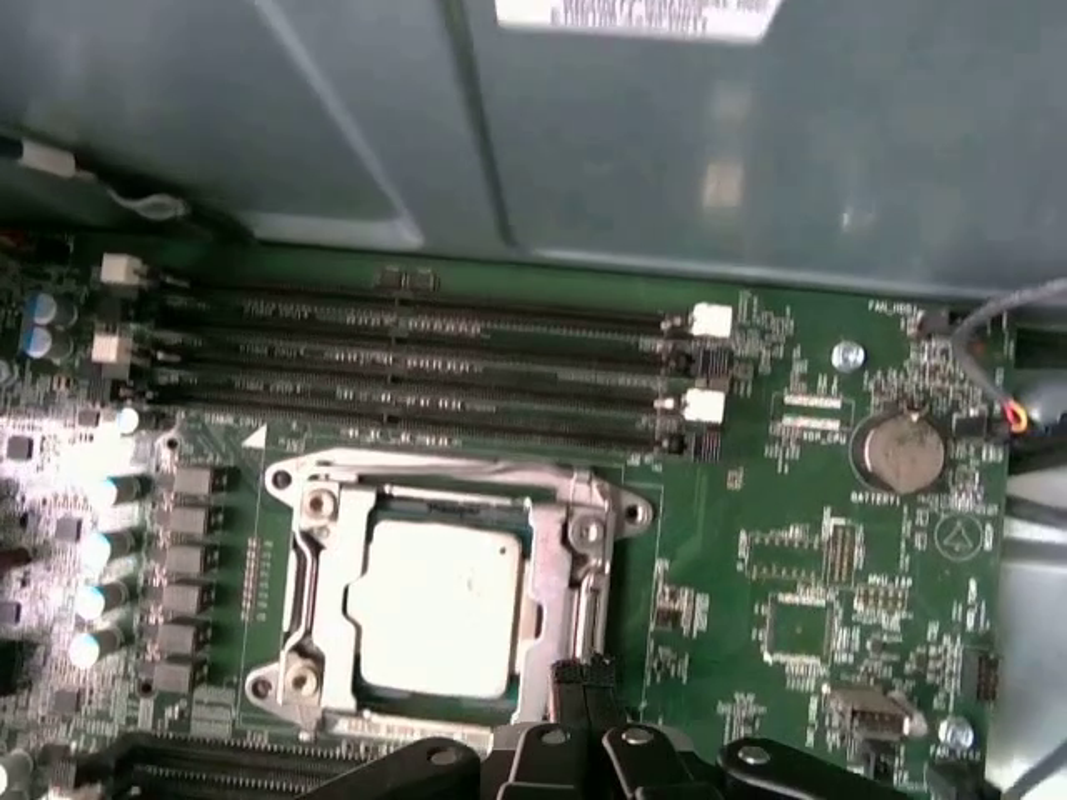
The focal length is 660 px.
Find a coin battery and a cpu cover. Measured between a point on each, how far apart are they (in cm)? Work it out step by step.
Coin battery: pixel (896, 450), depth ≈ 16.6 cm
Cpu cover: pixel (335, 577), depth ≈ 17.0 cm
Offset in the image plane ≈ 14.6 cm
Depth offset = 17.0 − 16.6 = 0.4 cm
Straight-line distance = √(offset in the image plane² + depth offset²) = √(14.6² + 0.4²) = 14.6 cm
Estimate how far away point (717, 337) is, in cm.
15.9
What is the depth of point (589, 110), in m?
0.095
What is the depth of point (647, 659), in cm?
17.2
